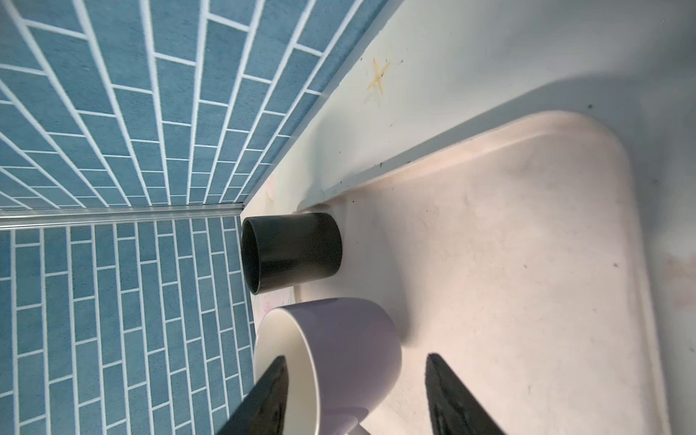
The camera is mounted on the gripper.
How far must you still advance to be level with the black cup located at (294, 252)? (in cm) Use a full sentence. Ignoring sideways offset, the black cup located at (294, 252) is ahead of the fingertips along the gripper's pointing direction by 16.1 cm.
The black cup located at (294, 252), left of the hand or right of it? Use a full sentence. Measured against the claw, the black cup located at (294, 252) lies left.
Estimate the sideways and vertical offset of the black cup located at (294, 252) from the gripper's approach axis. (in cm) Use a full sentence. To line the gripper up with the black cup located at (294, 252) in its own frame, it should move 6.1 cm left and 5.3 cm down.
